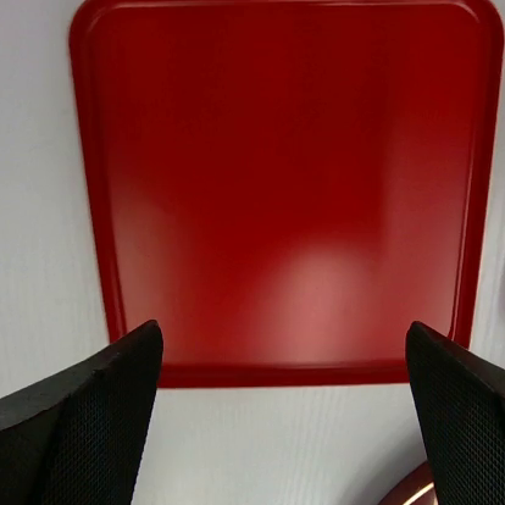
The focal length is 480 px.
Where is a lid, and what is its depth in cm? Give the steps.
Location: (288, 142)
Endpoints: (89, 189), (486, 183)
Span in pixels = √((486 − 89)² + (189 − 183)²) = 397 px
True span ≈ 19.4 cm
Distance = focal length × true span ÷ span in pixels = 480 × 19.4 ÷ 397 = 23.5 cm
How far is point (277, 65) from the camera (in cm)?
21.6
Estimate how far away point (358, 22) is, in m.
0.210
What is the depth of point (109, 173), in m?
0.231
